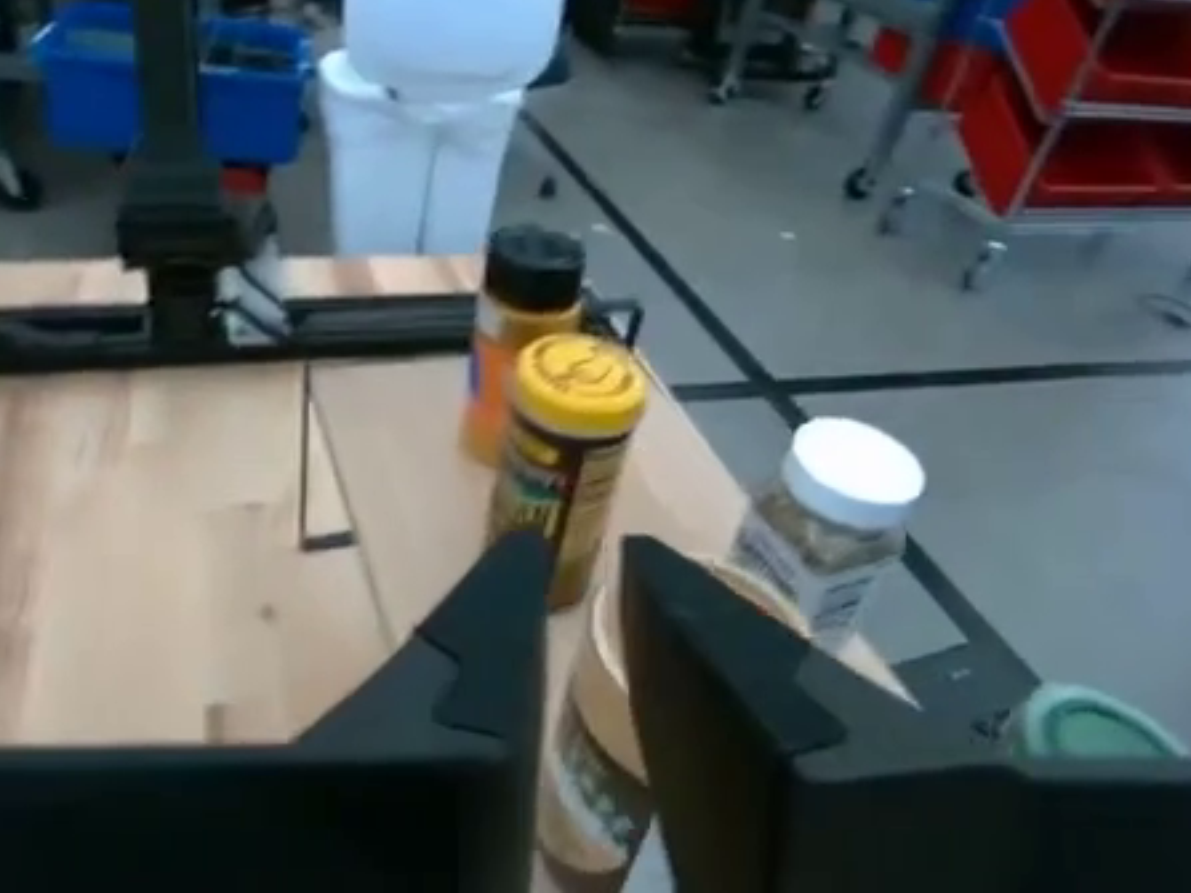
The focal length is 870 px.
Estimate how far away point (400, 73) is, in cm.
173.6
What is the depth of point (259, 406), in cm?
68.2
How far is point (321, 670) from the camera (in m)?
0.495
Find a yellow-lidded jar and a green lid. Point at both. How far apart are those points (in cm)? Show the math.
Yellow-lidded jar: at (582, 382), depth ≈ 30.5 cm
Green lid: at (1072, 721), depth ≈ 21.4 cm
Gap across the image ≈ 14.5 cm
Depth gap = 30.5 - 21.4 = 9.1 cm
Total distance = √(gap across the image² + depth gap²) = √(14.5² + 9.1²) = 17.1 cm
